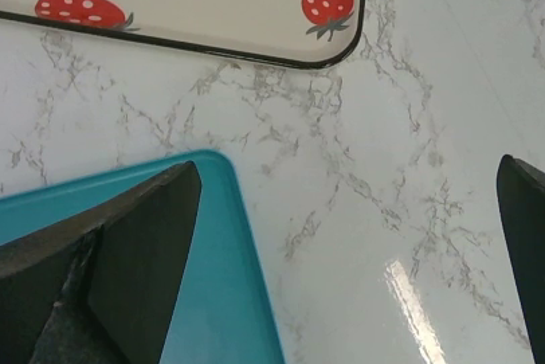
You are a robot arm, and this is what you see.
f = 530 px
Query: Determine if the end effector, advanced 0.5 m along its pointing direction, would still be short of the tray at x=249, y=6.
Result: no
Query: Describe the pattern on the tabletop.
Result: Grey marble-like veins on white
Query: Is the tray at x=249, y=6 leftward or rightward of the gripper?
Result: left
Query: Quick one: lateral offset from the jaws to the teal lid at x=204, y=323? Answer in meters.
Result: left: 0.095 m
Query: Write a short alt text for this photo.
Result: A gripper's dark fingers hover above a marbled white surface with a plain teal tray and a cream tray decorated with strawberries.
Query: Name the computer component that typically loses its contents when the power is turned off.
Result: RAM
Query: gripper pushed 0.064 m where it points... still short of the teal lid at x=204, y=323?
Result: no
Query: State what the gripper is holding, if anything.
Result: Nothing visible between its fingers
